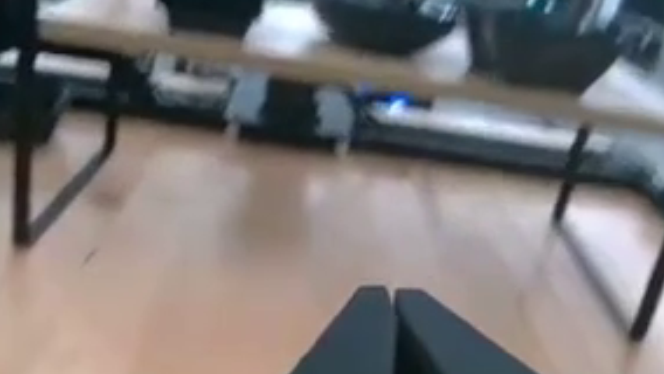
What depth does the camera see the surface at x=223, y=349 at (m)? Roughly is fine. 0.39
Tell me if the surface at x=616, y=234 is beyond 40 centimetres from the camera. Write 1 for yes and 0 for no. 1
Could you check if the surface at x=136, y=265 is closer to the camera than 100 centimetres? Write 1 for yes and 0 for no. 1
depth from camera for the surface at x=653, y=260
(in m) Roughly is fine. 0.60
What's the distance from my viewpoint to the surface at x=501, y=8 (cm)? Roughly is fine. 45
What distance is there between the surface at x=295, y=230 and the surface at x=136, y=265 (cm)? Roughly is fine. 13
